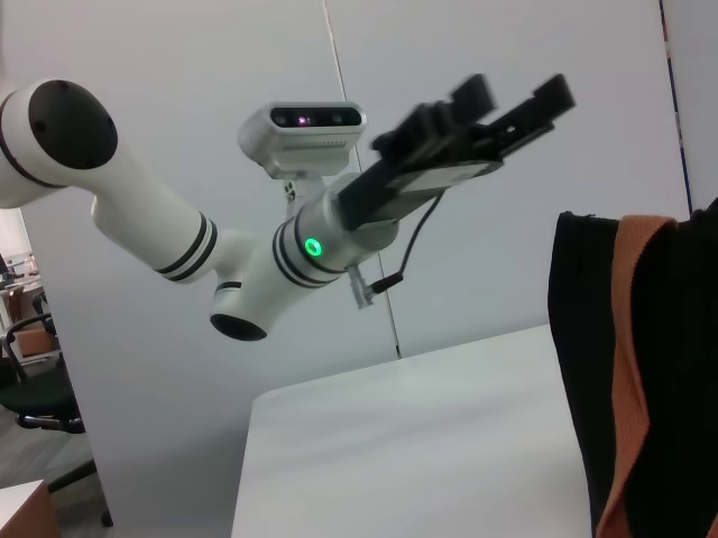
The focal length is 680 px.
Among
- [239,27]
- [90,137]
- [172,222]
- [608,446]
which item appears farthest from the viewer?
[239,27]

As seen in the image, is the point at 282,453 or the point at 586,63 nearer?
the point at 282,453

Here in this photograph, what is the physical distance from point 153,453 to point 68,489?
1.76m

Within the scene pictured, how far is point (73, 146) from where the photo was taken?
0.43m

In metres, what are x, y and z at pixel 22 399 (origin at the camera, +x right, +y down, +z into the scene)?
(-1.200, 0.451, 2.397)

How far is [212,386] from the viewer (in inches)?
33.34

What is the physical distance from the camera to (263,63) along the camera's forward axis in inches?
31.93

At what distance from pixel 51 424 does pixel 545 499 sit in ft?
7.90

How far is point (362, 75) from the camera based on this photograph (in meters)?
0.82

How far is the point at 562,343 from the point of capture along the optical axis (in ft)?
1.17

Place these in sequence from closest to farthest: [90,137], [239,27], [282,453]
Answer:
[90,137] → [282,453] → [239,27]

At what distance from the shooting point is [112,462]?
843 millimetres

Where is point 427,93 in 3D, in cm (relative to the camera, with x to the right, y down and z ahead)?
(7.5, -21.8, 83.6)

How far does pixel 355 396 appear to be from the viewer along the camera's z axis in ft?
2.47

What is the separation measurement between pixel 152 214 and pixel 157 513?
52.0 cm

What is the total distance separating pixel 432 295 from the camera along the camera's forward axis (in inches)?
34.05

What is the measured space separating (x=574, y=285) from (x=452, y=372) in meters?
0.44

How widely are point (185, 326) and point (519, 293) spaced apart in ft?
1.39

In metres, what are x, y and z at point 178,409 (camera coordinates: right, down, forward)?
(-0.232, 0.172, 0.845)

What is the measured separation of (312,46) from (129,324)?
0.40m

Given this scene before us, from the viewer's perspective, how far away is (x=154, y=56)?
79.7 centimetres

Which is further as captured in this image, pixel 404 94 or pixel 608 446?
pixel 404 94
